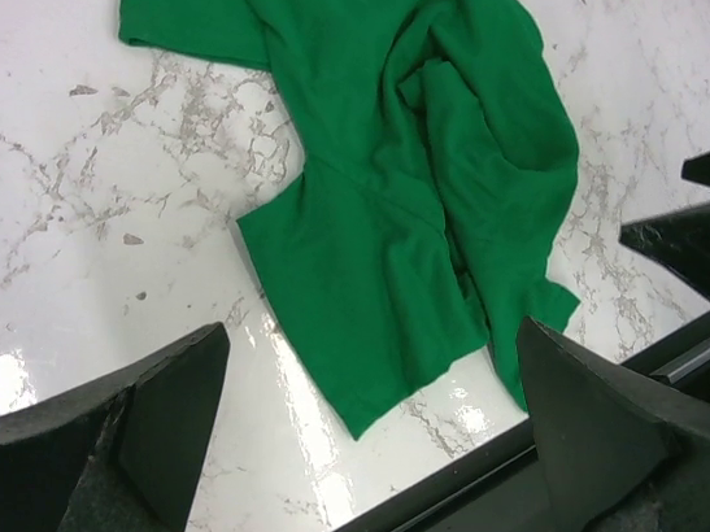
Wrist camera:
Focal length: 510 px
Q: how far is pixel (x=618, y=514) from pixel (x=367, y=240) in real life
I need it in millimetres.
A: 288 mm
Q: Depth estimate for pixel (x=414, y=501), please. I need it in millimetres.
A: 362 mm
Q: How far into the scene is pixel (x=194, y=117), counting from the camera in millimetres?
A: 327 mm
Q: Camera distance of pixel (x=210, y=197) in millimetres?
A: 325 mm
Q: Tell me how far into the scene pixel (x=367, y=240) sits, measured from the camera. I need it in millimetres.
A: 364 mm
